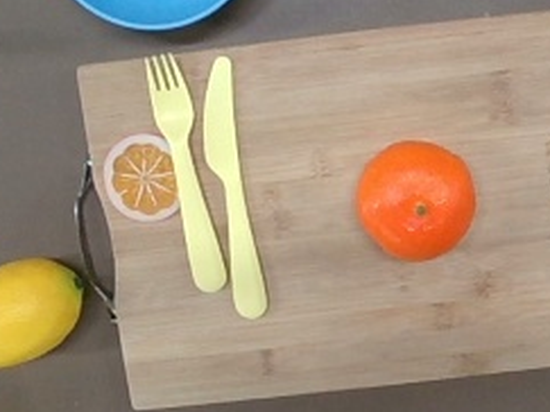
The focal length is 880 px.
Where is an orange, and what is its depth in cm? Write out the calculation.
Location: (415, 198)
Edges: (356, 201), (476, 201)
Apparent size = 476 - 356 = 120 px
Actual size: about 7.3 cm
Distance from the camera = focal length * actual size / apparent size = 880 * 7.3 / 120 = 53.5 cm
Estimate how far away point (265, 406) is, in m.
0.615
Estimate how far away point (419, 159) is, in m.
0.533
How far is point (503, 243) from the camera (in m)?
0.587
